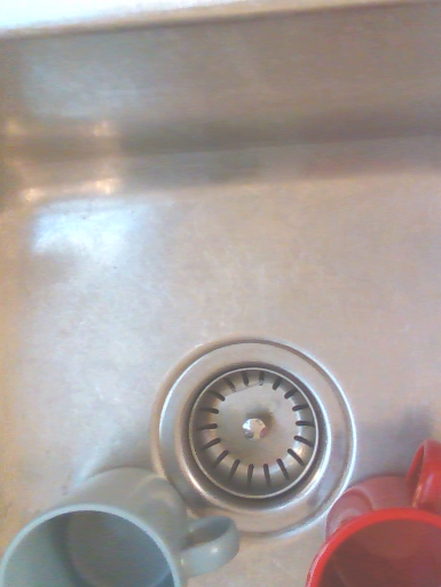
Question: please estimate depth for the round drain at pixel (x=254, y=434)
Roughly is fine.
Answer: Approx. 39 cm

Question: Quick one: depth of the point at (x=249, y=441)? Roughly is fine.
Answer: Approx. 39 cm

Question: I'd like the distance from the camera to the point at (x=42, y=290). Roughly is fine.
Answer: Approx. 40 cm

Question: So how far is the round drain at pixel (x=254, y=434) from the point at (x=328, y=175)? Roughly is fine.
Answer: Approx. 15 cm

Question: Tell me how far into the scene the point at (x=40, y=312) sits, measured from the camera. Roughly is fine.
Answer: Approx. 40 cm

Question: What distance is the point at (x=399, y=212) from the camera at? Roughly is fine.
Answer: Approx. 38 cm

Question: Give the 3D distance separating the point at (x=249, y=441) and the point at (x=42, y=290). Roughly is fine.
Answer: Approx. 15 cm

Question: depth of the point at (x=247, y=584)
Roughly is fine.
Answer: Approx. 39 cm

